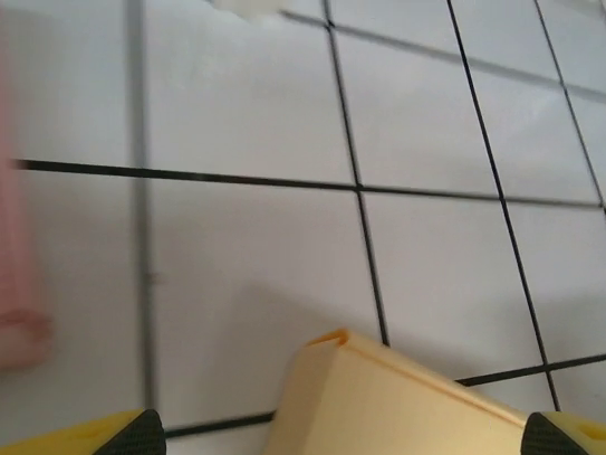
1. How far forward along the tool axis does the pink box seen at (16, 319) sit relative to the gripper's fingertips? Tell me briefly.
The pink box seen at (16, 319): 2.3 centimeters.
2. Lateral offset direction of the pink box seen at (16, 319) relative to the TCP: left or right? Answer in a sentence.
Pretty sure it's left.
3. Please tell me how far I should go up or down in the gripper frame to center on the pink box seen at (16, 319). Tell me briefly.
1.3 centimeters up relative to the gripper axis.
